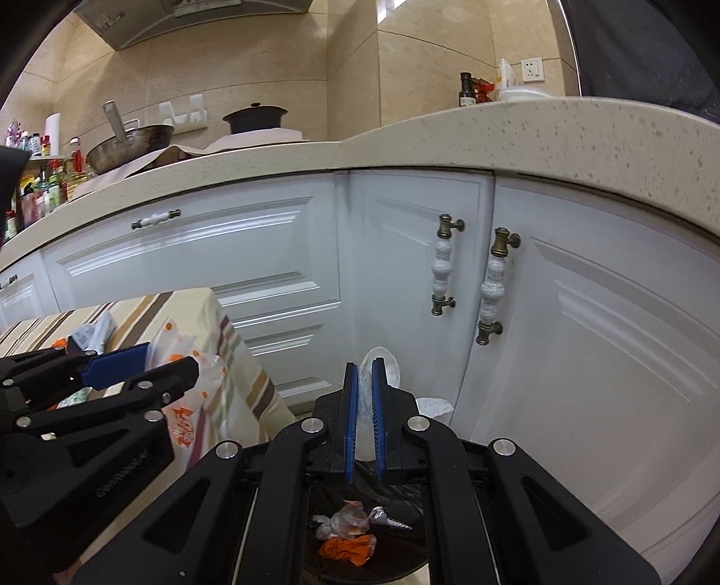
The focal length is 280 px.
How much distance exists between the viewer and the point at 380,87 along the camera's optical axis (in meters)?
0.542

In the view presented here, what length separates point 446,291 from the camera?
1.071 feet

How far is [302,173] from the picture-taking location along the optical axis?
1.695ft

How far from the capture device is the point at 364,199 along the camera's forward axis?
20.36 inches

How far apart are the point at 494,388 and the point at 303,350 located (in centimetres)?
52.9

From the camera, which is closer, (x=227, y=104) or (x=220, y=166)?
(x=220, y=166)

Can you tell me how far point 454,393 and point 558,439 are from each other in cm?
17.7

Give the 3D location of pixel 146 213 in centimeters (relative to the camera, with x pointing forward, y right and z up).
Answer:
(41.0, -43.9, 18.0)

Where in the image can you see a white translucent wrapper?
[389,365]

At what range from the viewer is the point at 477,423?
31.8 centimetres

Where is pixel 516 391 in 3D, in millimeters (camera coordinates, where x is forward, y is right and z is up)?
(247, 160, -92)

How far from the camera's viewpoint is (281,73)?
0.786 meters

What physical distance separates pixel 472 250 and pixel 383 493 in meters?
0.383

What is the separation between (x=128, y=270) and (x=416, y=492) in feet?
2.309

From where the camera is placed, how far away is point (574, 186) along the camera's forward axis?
0.483 feet

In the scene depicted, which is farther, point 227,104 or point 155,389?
point 227,104

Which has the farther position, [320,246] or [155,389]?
[320,246]

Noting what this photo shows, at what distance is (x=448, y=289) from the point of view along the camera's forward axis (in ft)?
1.058
